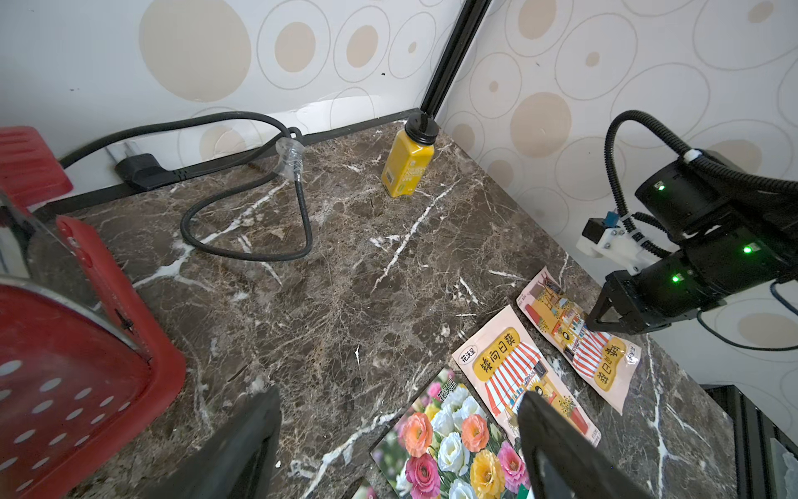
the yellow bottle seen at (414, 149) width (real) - 53mm
